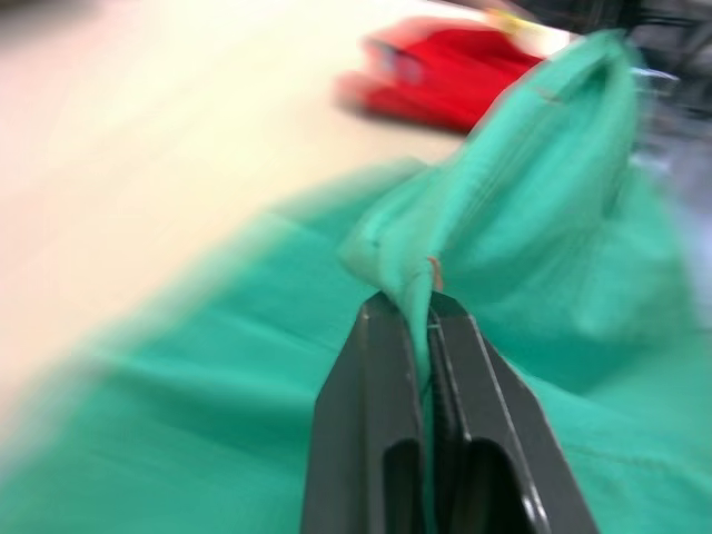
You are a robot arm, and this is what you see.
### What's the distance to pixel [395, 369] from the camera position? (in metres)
Its depth is about 0.063 m.

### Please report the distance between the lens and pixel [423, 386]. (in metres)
That's 0.065 m.

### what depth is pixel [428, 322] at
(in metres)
It's 0.071 m away.

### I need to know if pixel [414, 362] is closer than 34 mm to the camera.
no

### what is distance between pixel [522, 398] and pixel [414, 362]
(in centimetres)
I'd say 1.6 cm.

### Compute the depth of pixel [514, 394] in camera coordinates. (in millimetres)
It's about 63 mm away.

